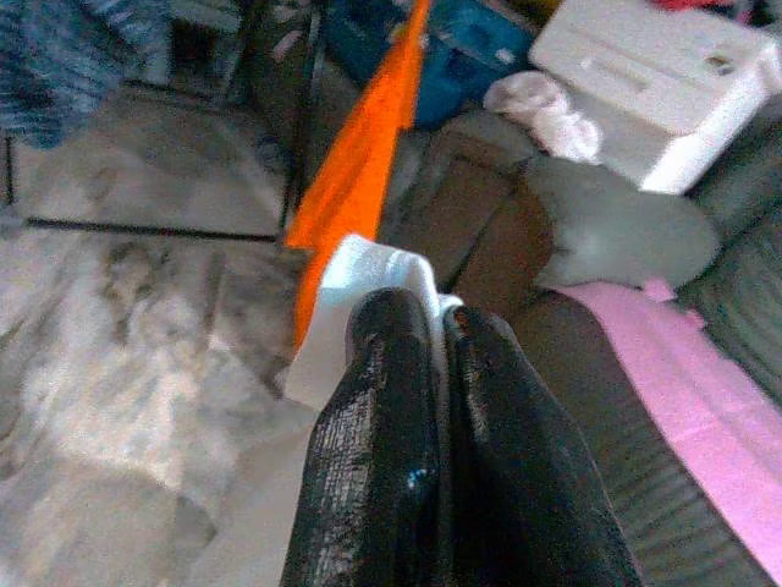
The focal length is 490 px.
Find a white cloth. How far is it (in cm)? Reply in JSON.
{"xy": [528, 97], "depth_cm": 85.3}
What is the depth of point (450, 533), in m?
0.064
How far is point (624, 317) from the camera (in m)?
0.739
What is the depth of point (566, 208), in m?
0.766
